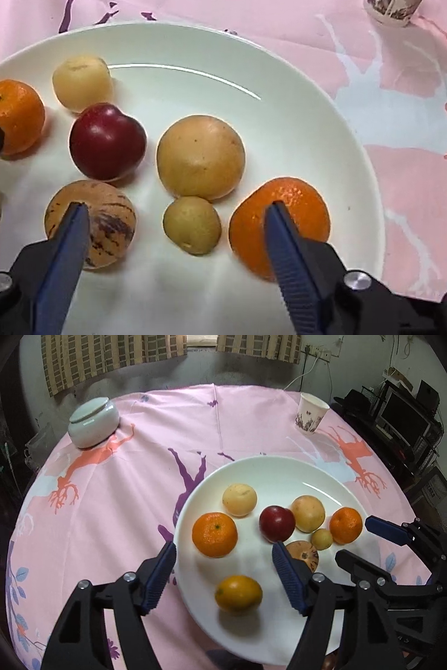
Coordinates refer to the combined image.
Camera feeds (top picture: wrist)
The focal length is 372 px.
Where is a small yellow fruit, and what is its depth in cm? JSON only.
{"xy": [192, 225], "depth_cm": 16.2}
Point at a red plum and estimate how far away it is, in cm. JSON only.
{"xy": [107, 141], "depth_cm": 18.1}
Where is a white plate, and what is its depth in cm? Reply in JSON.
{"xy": [305, 107], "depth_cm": 20.9}
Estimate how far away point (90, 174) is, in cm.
18.6
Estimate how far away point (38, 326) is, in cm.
6.6
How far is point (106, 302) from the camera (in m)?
0.16
